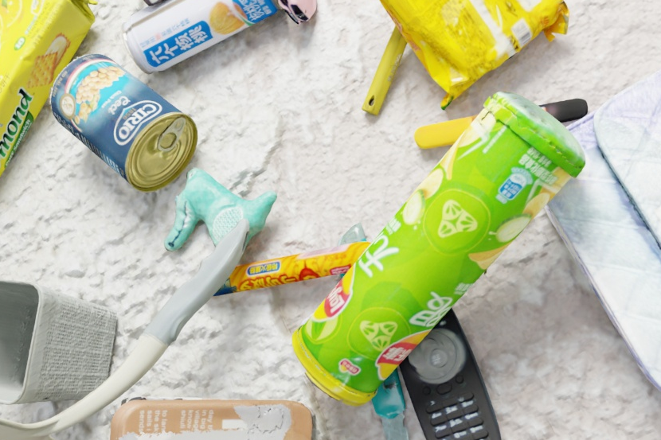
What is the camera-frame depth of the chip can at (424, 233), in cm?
47.4
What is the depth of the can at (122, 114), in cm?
62.6
